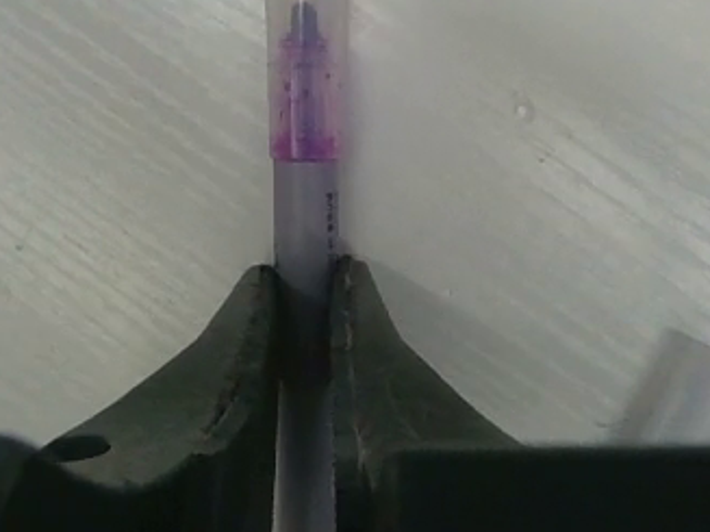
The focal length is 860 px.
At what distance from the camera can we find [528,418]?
153 mm

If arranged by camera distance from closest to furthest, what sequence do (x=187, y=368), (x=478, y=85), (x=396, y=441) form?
(x=396, y=441) → (x=187, y=368) → (x=478, y=85)

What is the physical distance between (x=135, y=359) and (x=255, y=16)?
6.4 centimetres

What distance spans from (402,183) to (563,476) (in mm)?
111

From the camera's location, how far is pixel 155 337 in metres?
0.153

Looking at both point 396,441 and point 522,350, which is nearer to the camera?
point 396,441

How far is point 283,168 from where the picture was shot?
14.0cm

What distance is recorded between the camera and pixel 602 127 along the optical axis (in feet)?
0.461

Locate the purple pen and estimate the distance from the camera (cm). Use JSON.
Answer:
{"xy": [305, 216], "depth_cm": 14.0}

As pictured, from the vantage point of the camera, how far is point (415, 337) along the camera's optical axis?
0.151m

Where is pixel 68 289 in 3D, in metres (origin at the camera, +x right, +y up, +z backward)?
(-0.051, -0.004, -0.152)

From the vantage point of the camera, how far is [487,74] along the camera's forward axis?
139mm

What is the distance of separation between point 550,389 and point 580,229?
29 mm

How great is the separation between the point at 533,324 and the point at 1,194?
95 mm

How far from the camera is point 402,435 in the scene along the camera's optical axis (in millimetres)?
79

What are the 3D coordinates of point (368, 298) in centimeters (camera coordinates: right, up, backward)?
(0.2, -0.4, -12.5)

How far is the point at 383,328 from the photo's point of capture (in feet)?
0.368
